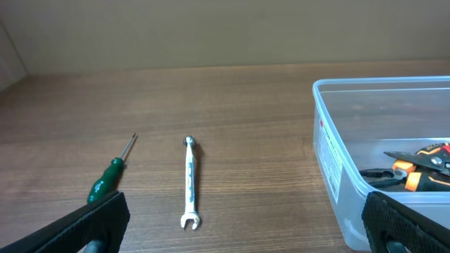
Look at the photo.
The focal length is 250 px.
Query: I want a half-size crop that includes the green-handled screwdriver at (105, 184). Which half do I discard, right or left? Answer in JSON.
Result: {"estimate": "right"}
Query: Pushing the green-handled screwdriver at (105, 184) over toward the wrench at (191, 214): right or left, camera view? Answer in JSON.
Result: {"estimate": "right"}
